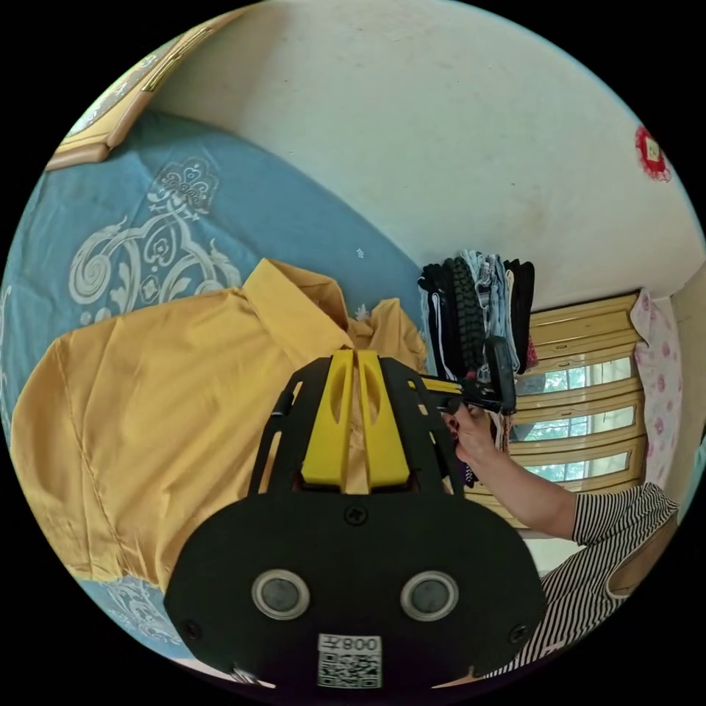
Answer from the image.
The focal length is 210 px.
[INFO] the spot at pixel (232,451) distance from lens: 21.7 centimeters
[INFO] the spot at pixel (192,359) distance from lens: 20.2 centimeters
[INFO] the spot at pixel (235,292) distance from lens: 24.8 centimeters
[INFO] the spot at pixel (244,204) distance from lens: 26.4 centimeters
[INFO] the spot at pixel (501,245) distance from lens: 64.2 centimeters
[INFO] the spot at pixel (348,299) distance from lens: 43.7 centimeters
